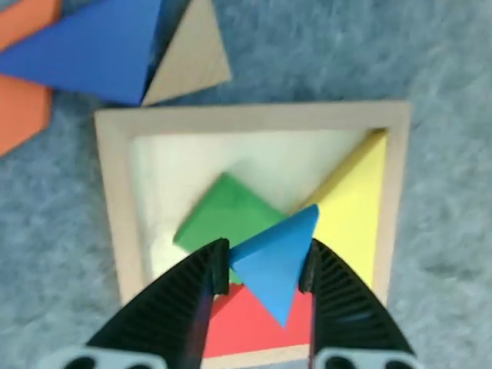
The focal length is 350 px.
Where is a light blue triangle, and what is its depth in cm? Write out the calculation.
Location: (273, 265)
Edges: (235, 246), (302, 266)
Apparent size = sqrt((302 - 235)^2 + (266 - 246)^2) = 70 px
Actual size ≈ 2.3 cm
Depth = focal length * actual size / apparent size = 350 * 2.3 / 70 = 11.5 cm
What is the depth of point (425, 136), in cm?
15.5
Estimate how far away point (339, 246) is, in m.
0.154
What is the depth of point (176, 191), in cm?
14.1
